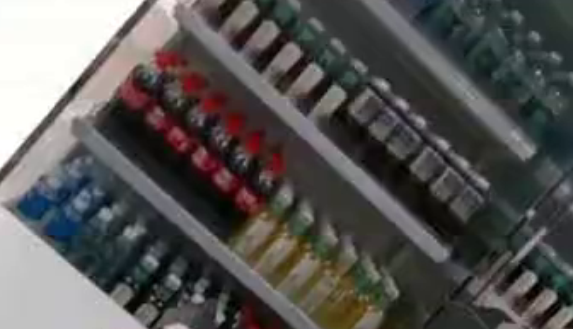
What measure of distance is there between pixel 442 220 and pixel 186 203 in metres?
0.657

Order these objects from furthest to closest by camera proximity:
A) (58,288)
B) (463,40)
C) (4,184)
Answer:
(463,40), (4,184), (58,288)

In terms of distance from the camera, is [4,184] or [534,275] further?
[534,275]

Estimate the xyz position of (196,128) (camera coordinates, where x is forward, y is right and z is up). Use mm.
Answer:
(1351, -213, 85)

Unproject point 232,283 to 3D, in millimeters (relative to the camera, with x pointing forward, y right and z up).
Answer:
(1555, -148, -330)

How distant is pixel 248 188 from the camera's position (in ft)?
4.493

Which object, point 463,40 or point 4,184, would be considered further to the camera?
point 463,40

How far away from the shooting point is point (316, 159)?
5.542 feet

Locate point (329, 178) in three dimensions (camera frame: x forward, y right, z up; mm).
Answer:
(1700, 132, -42)

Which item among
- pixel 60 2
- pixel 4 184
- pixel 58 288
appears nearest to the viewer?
pixel 58 288

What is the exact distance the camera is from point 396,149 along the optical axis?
1.408 m

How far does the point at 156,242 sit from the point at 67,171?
11.45 inches

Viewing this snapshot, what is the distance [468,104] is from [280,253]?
61.2 centimetres

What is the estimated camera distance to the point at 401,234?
172.3cm

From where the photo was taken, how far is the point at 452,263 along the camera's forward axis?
137.4cm

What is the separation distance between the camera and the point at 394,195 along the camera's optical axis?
143.8 centimetres

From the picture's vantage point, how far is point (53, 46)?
191.4cm

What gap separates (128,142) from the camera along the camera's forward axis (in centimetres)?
136.4

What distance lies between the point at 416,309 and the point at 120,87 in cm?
88.9

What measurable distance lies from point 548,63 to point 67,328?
1.350 metres

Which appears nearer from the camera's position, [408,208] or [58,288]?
[58,288]

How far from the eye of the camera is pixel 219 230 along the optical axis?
1374mm

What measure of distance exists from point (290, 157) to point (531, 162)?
0.670m
